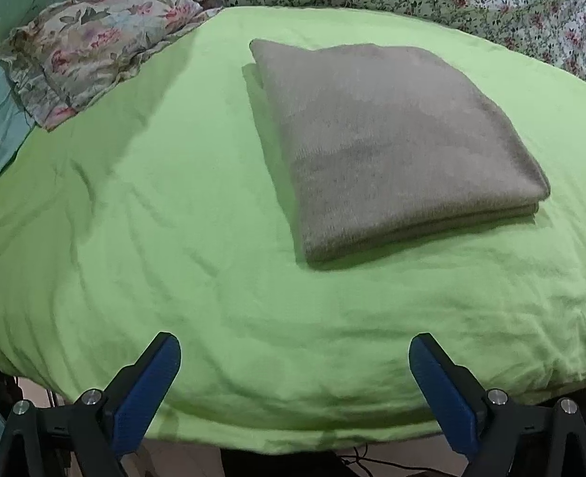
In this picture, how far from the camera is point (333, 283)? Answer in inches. 7.2
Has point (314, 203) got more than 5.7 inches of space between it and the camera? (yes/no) Yes
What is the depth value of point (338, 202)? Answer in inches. 7.2
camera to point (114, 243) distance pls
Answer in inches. 7.9
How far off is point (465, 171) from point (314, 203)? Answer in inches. 4.7
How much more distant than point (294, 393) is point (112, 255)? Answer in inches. 1.7
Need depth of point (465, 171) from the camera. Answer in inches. 7.5
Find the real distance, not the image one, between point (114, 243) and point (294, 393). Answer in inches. 6.8
